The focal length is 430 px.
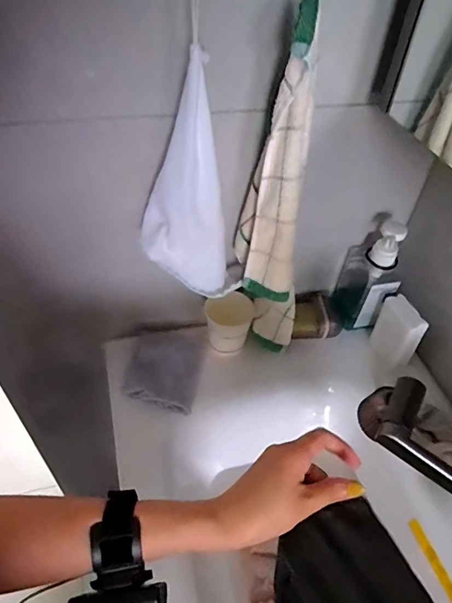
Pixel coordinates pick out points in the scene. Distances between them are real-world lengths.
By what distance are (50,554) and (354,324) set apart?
20.95 inches

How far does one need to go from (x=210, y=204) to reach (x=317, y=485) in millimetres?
309

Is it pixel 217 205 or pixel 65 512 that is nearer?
pixel 65 512

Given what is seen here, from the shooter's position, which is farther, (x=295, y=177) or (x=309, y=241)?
(x=309, y=241)

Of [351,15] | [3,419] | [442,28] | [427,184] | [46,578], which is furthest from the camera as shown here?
[3,419]

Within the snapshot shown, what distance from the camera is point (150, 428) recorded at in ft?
1.87

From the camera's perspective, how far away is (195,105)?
1.338ft

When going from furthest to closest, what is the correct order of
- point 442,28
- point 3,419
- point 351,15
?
point 3,419, point 442,28, point 351,15

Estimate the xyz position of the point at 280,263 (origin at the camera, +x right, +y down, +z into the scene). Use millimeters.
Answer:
(67, -47, 532)

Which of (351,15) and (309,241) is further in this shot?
(309,241)

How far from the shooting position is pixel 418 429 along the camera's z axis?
0.59m

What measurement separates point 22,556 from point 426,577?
459 millimetres

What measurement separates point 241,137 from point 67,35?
0.20m

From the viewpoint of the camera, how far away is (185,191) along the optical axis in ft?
1.55

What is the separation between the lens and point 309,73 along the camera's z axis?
0.40m

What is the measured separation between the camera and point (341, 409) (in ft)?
2.07

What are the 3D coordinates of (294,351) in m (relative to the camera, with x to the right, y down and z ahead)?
(0.106, 0.078, 0.676)

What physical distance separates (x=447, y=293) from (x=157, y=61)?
502 mm

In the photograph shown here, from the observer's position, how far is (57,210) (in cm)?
64.1

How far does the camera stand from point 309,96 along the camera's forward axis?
1.365 ft

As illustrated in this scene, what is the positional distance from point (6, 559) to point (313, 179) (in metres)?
0.48

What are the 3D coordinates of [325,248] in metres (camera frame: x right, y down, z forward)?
(0.146, -0.078, 0.639)

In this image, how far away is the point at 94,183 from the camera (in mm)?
595
